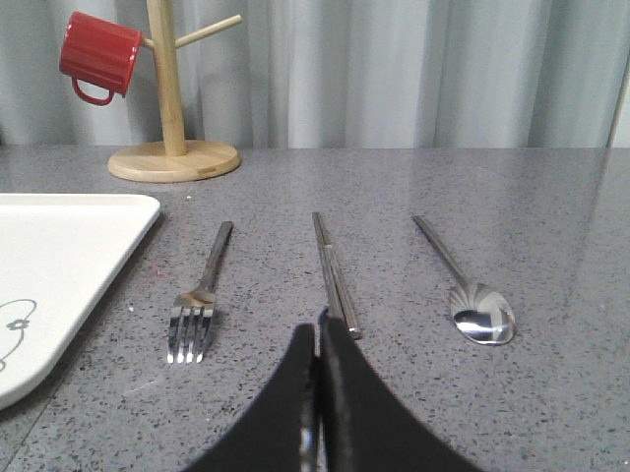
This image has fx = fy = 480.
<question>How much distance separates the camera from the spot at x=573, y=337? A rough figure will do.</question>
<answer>about 28 cm</answer>
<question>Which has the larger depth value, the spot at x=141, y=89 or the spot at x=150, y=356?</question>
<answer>the spot at x=141, y=89</answer>
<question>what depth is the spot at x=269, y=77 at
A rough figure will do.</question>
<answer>about 64 cm</answer>
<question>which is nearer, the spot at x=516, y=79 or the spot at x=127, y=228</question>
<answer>the spot at x=127, y=228</answer>
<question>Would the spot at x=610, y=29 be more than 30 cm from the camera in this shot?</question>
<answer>yes</answer>
